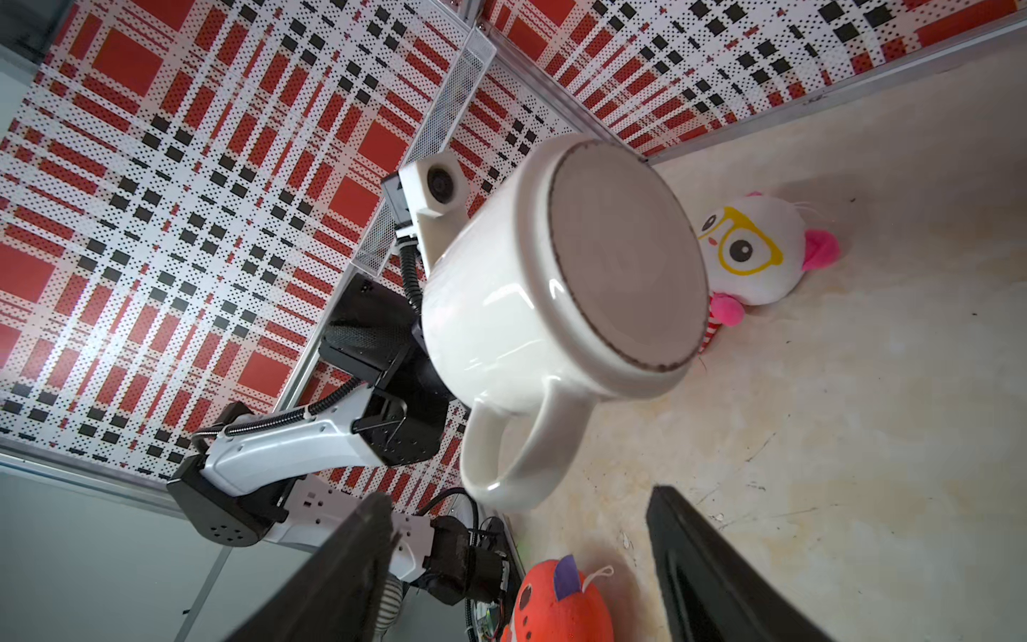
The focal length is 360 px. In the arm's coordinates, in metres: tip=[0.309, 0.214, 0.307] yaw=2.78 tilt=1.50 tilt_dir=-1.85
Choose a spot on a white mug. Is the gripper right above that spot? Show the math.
White mug: pixel (568, 299)
Spot straight below the gripper: below the image
Gap right in the image ≈ 0.047 m
Gap up in the image ≈ 0.024 m
Image right, in the arm's axes = (cos(yaw), sin(yaw)) = (cos(2.78), sin(2.78)) = (-0.935, 0.354)
Image up, in the arm's axes = (-sin(yaw), cos(yaw)) = (-0.354, -0.935)
Move = gap right × image right + gap up × image up = 0.047 × (-0.935, 0.354) + 0.024 × (-0.354, -0.935) = (-0.052, -0.006) m
New position = tip + move = (0.309, 0.214) + (-0.052, -0.006) = (0.257, 0.208) m
Length of the move = √((-0.052)² + (-0.006)²) = 0.052 m
Lined up (within 0.02 m)? 0.052 ≥ 0.02, so no
